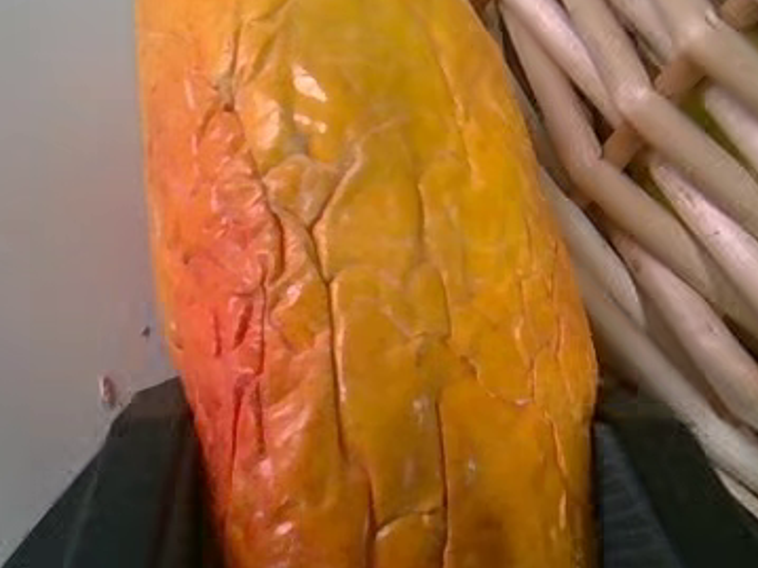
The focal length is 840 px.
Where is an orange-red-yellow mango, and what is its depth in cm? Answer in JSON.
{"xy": [376, 330], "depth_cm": 6.8}
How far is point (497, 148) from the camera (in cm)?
7.9
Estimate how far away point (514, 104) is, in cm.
8.6
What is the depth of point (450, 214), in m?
0.073
